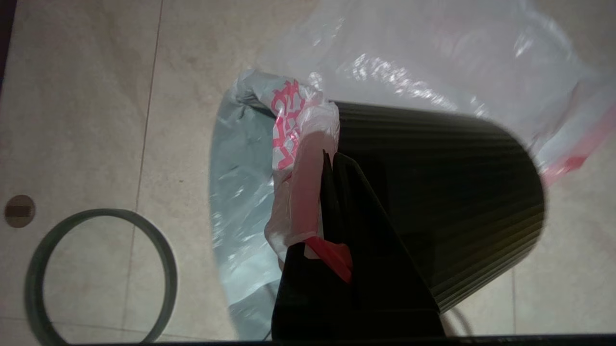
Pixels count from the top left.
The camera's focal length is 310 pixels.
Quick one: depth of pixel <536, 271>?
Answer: ~44.6 centimeters.
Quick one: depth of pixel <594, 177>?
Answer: ~44.8 centimeters.
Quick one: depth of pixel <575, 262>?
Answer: ~44.1 centimeters.
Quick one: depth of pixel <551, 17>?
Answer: ~48.3 centimeters.
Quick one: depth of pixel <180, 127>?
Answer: ~55.0 centimeters.
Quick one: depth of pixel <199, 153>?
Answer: ~53.9 centimeters.
